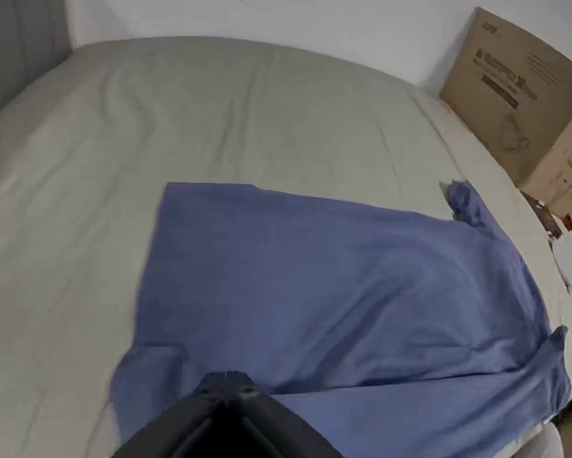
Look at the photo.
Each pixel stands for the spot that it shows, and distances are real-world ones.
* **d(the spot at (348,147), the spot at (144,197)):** 33 cm
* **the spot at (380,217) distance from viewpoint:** 35 cm
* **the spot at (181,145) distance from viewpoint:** 35 cm
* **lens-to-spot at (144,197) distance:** 28 cm
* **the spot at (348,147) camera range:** 46 cm
